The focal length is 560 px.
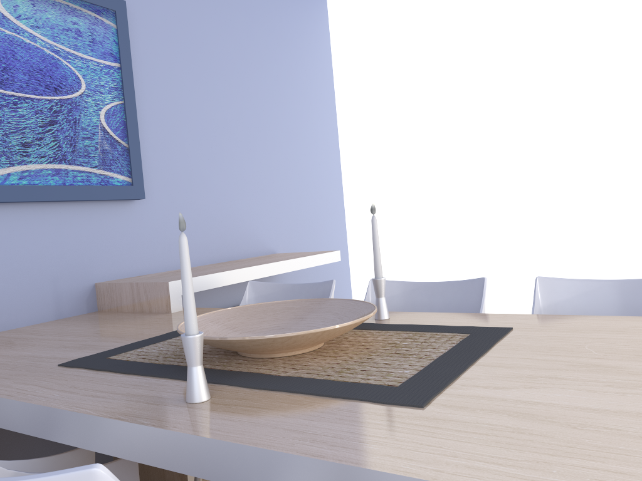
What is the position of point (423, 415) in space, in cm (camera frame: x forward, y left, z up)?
(85, -16, -27)

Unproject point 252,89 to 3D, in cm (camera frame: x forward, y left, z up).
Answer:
(336, 42, 92)

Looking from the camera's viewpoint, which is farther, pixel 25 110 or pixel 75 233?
pixel 75 233

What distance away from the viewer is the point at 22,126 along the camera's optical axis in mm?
2097

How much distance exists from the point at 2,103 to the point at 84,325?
87cm

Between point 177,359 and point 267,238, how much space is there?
6.82 feet

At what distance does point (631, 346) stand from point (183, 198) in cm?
222

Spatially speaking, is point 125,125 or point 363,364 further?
point 125,125

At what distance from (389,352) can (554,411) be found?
463mm

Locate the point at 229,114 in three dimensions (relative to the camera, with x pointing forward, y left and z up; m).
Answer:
(3.18, 0.52, 0.72)

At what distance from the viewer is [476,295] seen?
186 cm

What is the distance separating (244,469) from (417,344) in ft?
1.98

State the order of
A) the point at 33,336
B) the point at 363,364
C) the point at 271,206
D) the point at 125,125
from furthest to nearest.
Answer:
the point at 271,206, the point at 125,125, the point at 33,336, the point at 363,364

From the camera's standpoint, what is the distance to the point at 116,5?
97.7 inches

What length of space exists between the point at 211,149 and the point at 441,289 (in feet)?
5.33

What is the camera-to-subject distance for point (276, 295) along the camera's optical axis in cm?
236

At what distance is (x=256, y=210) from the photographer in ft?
10.9

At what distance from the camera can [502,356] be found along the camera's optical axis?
1.14 metres

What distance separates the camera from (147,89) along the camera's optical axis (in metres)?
2.69

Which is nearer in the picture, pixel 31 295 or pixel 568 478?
pixel 568 478

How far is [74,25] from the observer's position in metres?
2.30

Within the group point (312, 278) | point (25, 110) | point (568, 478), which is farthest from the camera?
point (312, 278)

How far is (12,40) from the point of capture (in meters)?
2.08
